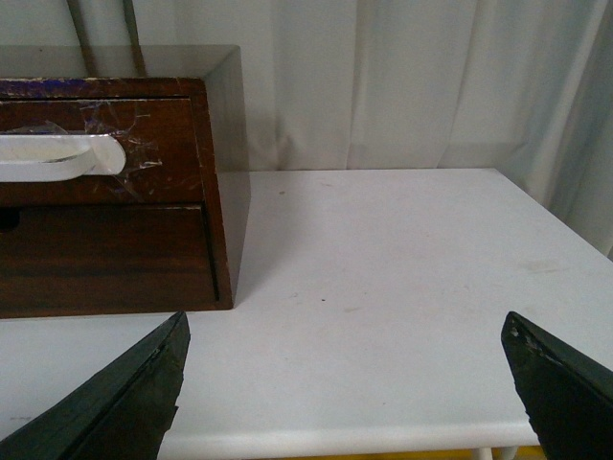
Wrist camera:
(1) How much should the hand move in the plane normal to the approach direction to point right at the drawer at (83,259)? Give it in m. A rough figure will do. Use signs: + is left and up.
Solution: [+0.20, -0.11]
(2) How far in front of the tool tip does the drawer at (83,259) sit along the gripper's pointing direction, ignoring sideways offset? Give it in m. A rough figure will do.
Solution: 0.19
